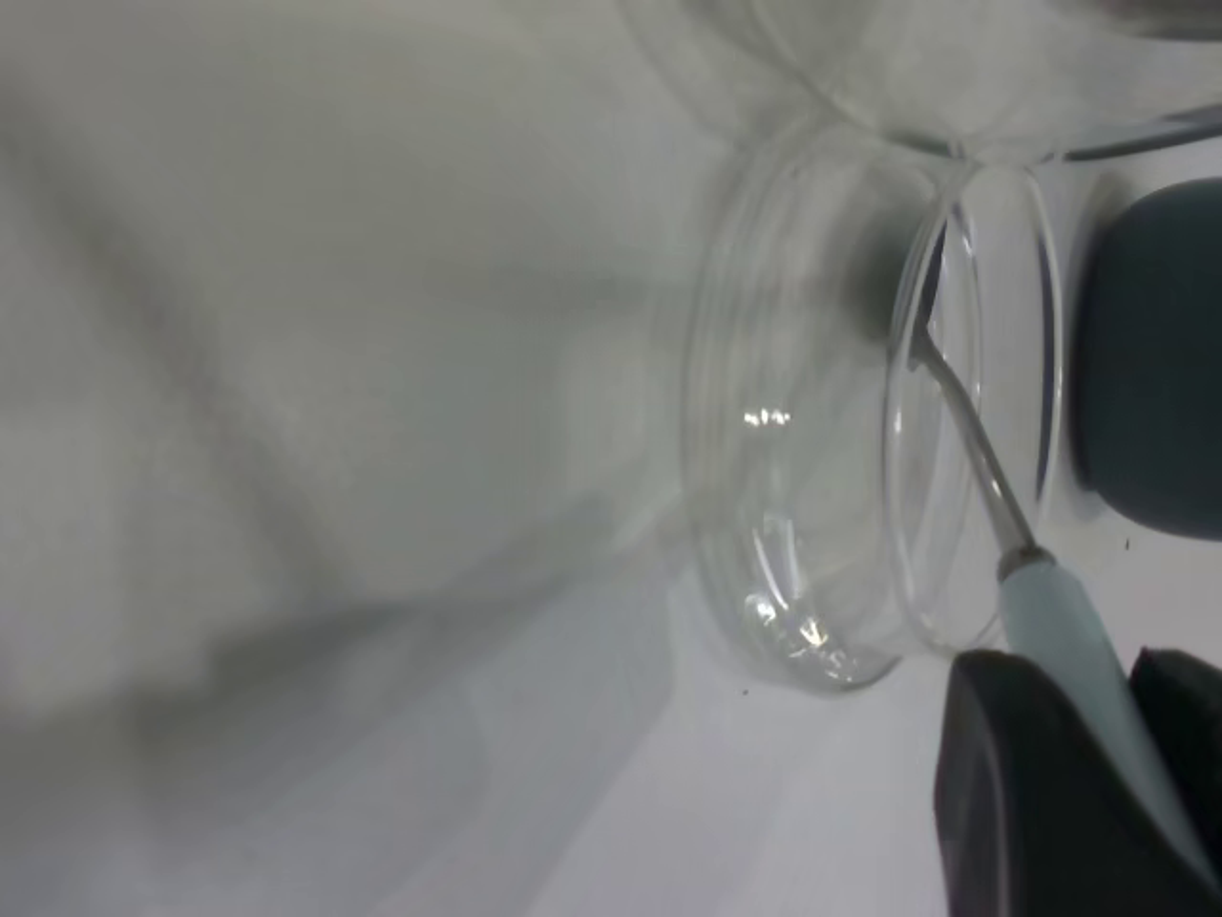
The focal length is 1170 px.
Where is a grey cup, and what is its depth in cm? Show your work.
Position in the image: (1156, 365)
Edge pixels: (1144, 197), (1144, 524)
Size in pixels = 524 - 197 = 327 px
Real size ~ 8.8 cm
Distance from the camera = focal length * real size / size in pixels = 1170 * 8.8 / 327 = 31.5 cm
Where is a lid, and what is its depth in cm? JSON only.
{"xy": [802, 478], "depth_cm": 18.8}
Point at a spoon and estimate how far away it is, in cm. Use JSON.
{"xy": [1051, 614], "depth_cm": 12.7}
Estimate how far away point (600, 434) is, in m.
0.14
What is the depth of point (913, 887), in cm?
25.4
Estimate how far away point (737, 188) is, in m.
0.16
